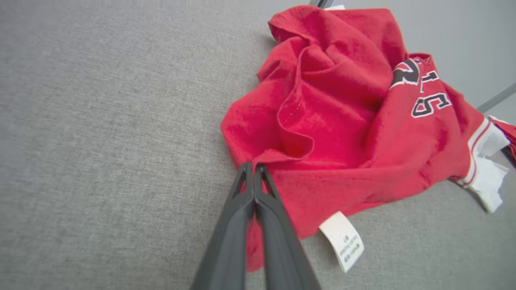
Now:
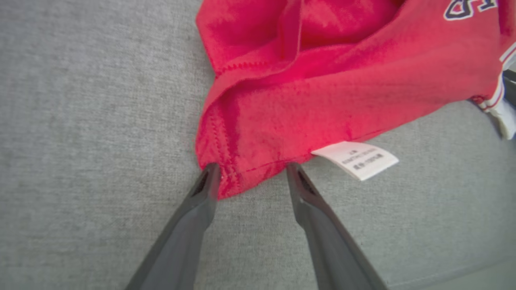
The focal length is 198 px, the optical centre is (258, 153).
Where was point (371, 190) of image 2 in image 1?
[369, 268]
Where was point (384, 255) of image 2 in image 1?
out of view
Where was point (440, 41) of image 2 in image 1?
[408, 135]
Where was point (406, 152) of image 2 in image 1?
[397, 230]
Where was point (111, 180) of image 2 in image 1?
[142, 258]
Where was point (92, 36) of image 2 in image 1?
[144, 140]
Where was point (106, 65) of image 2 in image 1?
[152, 162]
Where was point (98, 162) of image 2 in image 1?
[134, 241]
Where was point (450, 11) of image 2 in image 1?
[416, 110]
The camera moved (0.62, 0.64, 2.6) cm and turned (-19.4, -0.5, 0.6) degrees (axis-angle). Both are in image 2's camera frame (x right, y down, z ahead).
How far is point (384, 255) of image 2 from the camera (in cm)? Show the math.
In image 1: out of view, so can't triangulate
Depth by eye ≈ 12.7 cm
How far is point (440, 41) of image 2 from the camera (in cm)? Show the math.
In image 1: (408, 135)
Lens distortion: too large to triangulate
Depth by eye ≈ 14.6 cm
